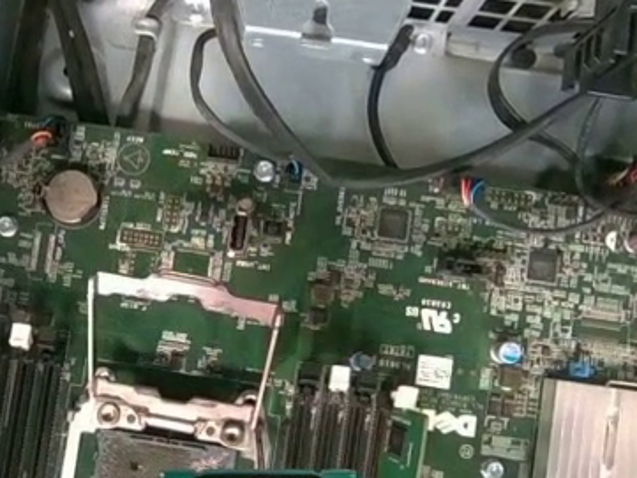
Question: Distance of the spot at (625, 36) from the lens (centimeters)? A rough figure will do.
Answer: 21 cm

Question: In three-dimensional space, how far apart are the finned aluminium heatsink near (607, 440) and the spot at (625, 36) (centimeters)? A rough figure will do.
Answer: 14 cm

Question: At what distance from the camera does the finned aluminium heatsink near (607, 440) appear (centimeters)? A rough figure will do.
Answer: 26 cm

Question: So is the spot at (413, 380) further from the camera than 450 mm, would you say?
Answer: nope

